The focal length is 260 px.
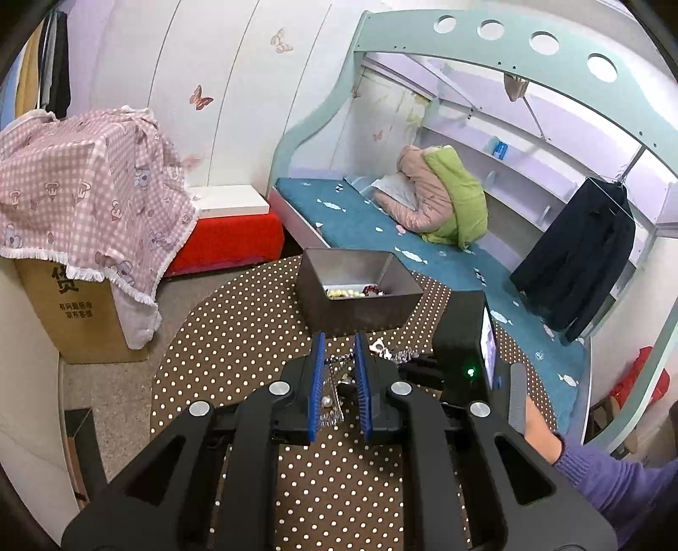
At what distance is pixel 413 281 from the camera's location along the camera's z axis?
346 millimetres

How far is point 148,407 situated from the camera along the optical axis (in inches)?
25.26

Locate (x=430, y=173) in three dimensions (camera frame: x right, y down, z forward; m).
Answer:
(0.525, -0.564, 1.348)

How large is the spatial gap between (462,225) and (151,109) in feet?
5.78

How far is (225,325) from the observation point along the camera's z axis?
0.896 feet

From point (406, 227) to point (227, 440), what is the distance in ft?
4.83

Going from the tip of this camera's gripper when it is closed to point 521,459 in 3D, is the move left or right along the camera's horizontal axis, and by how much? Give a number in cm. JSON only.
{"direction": "right", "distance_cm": 4.8}

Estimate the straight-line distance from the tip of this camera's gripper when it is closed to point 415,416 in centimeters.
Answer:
7.3

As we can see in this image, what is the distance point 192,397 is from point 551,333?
1.55 metres

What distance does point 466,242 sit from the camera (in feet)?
4.66

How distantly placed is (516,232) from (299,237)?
139.7cm

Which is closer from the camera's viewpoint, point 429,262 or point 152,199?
point 152,199

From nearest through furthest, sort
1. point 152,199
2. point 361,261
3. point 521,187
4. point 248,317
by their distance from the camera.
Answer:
point 248,317, point 361,261, point 152,199, point 521,187

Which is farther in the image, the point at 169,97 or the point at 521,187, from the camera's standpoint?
the point at 521,187

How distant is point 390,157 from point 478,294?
6.444ft

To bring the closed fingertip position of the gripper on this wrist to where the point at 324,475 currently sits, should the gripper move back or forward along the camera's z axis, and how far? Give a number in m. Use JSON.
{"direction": "forward", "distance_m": 0.044}

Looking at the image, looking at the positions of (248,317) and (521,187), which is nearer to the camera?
(248,317)

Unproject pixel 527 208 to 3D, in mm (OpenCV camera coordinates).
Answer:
(1223, -417, 1326)

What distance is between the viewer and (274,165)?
142.5 centimetres

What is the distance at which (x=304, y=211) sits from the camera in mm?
1261

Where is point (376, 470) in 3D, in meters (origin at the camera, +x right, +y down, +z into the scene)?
(0.035, 0.184, 0.188)

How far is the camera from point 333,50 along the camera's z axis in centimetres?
109.7

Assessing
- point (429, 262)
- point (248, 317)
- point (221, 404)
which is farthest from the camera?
point (429, 262)

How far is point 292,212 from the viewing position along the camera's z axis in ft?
4.33

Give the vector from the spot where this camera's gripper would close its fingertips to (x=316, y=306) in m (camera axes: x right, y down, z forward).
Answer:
(-0.024, 0.003, 0.155)

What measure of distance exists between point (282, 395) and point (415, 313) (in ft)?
1.16

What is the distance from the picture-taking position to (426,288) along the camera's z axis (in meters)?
0.47
